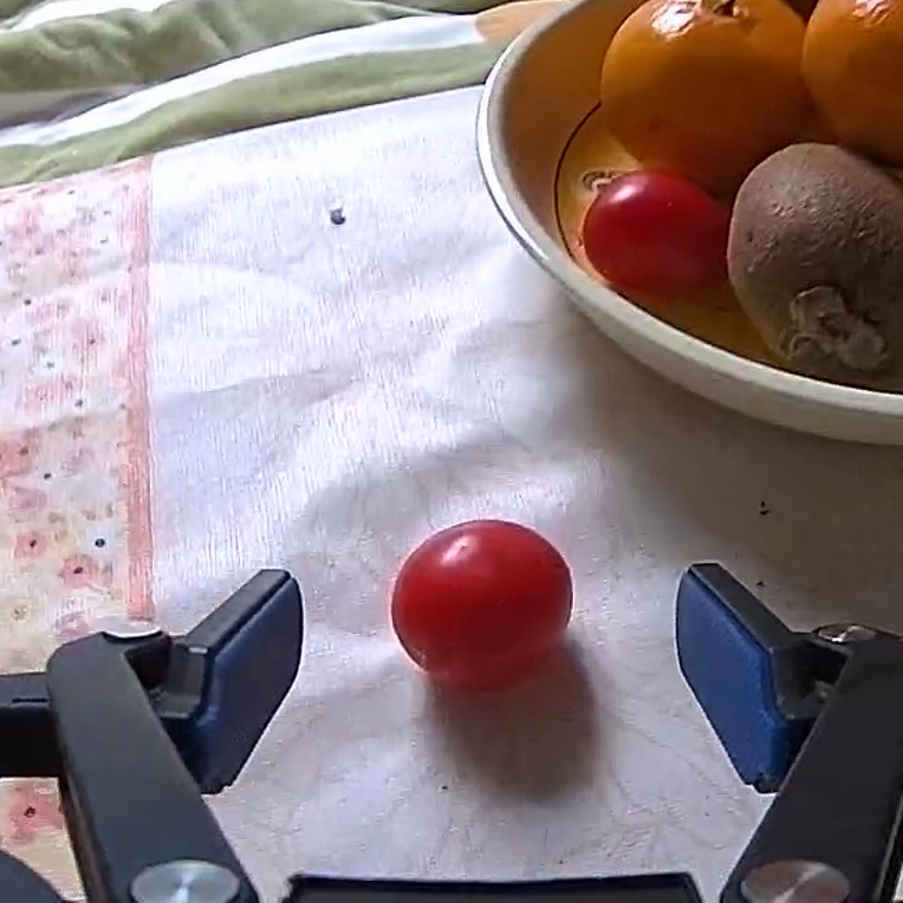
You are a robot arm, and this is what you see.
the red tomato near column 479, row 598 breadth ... 0.03 m
